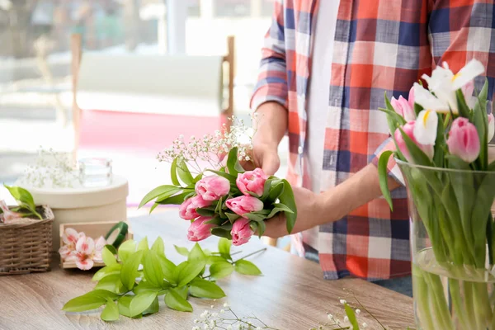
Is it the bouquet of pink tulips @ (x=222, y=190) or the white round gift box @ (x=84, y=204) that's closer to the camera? the bouquet of pink tulips
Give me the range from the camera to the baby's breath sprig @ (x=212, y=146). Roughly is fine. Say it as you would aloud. one hundred fifty-eight centimetres
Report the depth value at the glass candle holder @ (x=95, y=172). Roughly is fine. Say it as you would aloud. one hundred ninety-eight centimetres
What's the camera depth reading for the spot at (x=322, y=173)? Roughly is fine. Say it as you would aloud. two hundred eight centimetres
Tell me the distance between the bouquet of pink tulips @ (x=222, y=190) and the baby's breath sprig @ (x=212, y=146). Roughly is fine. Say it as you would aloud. ten centimetres
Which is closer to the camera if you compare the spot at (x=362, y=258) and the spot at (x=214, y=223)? the spot at (x=214, y=223)
